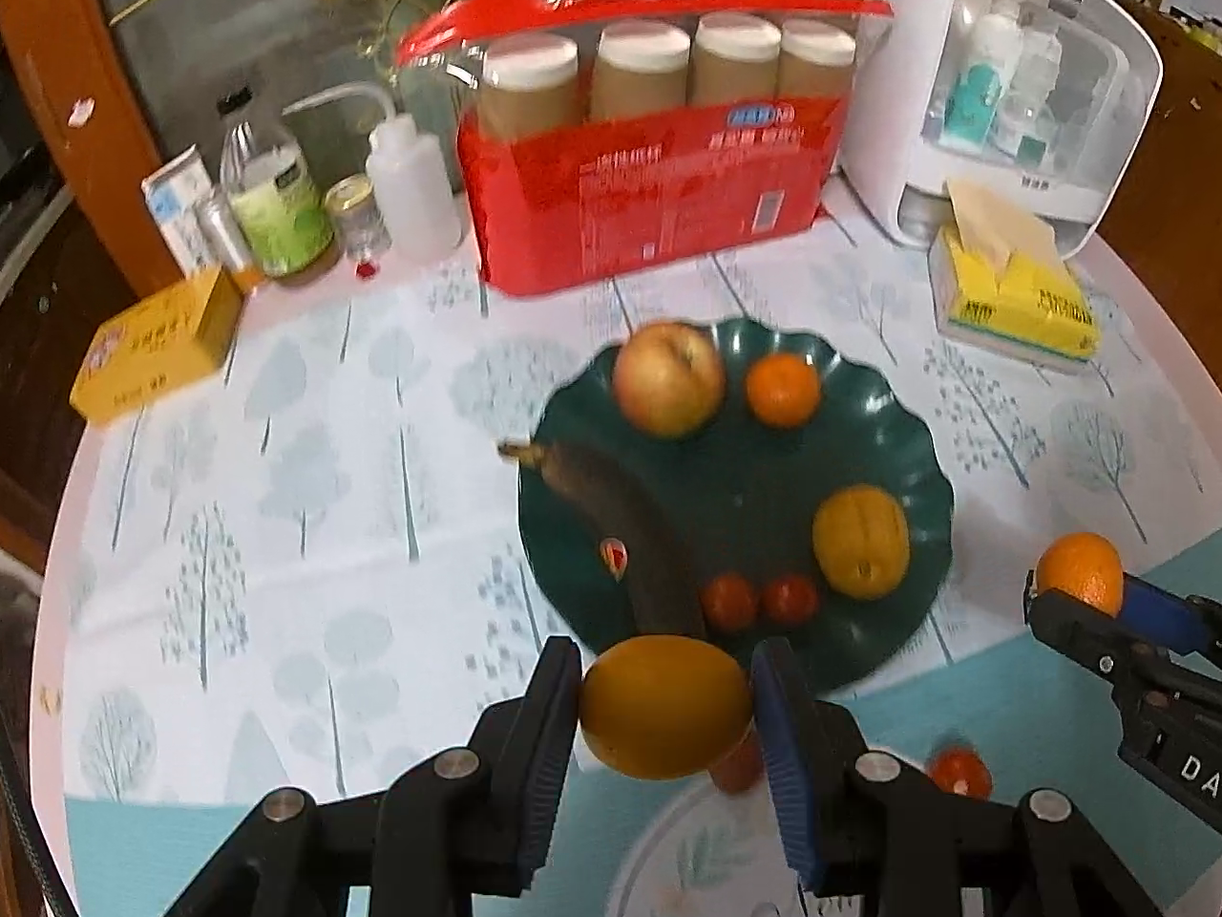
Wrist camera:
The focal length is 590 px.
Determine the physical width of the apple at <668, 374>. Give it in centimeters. From the image, the width of the apple at <668, 374> is estimated at 6 cm.
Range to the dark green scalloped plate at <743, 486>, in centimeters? Seen from the camera, the dark green scalloped plate at <743, 486> lies at a depth of 33 cm.
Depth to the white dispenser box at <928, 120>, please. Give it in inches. From the lens, the white dispenser box at <928, 120> is about 13 in away.
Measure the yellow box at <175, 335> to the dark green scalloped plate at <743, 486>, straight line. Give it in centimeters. Going straight from the yellow box at <175, 335> to the dark green scalloped plate at <743, 486> covers 47 cm.
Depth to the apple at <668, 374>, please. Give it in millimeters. The camera sees the apple at <668, 374> at a depth of 303 mm.
